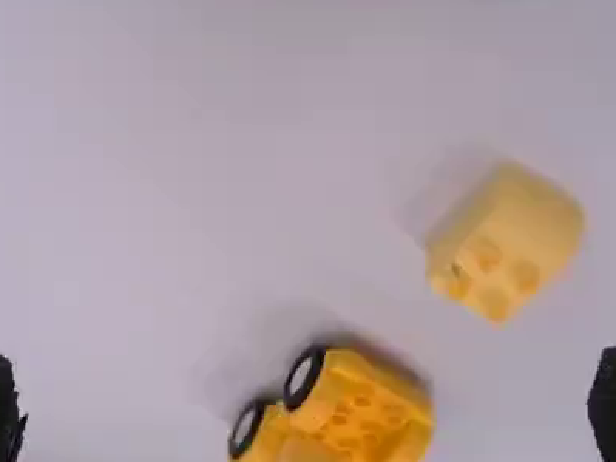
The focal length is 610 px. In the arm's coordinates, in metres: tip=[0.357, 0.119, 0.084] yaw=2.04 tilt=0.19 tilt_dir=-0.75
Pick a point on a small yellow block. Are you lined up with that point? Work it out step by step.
Small yellow block: pixel (514, 234)
Going straight down, the gripper lands at: (373, 92)
Gap right in the picture: about 0.048 m
Gap up in the picture: about -0.038 m
Picture right, in the arm's axes = (cos(yaw), sin(yaw)) = (cos(2.04), sin(2.04)) = (-0.452, 0.892)
Picture up, in the arm's axes = (-sin(yaw), cos(yaw)) = (-0.892, -0.452)
Move = gap right * picture right + gap up * picture up = 0.048 * (-0.452, 0.892) + (-0.038) * (-0.892, -0.452) = (0.012, 0.060) m
Target = tip + move = (0.357, 0.119) + (0.012, 0.060) = (0.369, 0.179) m
Distance to move = sqrt(0.012^2 + 0.060^2) = 0.061 m
Lined up (within 0.02 m)? 0.061 >= 0.02, so no
